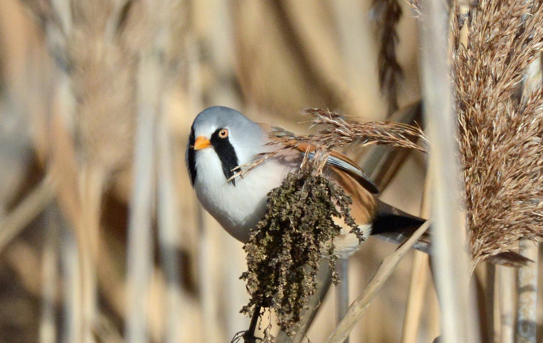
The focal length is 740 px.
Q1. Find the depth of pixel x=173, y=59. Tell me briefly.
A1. About 43.1 centimeters from the camera.

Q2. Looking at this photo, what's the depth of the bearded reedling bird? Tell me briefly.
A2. Somewhere near 30.0 centimeters.

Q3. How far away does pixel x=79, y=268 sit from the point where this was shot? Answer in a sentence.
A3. It's roughly 38.1 centimeters from the lens.

